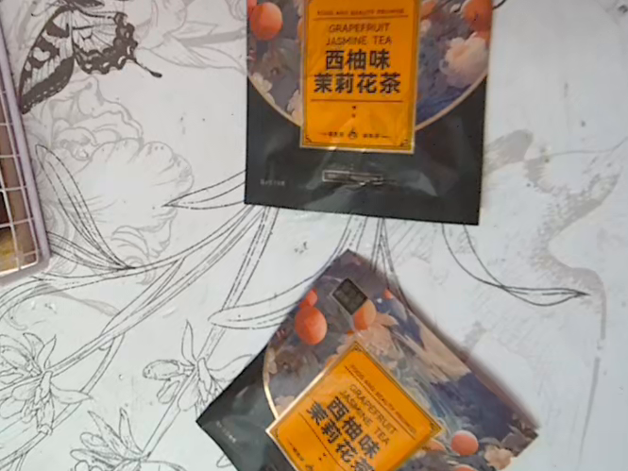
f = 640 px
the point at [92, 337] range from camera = 0.26m.
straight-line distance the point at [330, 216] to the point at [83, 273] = 0.10m.
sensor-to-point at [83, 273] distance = 0.25m.
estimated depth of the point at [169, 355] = 0.25m.
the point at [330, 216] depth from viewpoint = 0.23m.
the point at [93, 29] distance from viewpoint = 0.24m.
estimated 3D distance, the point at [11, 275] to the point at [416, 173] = 0.15m.
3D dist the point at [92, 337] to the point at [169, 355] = 0.04m.
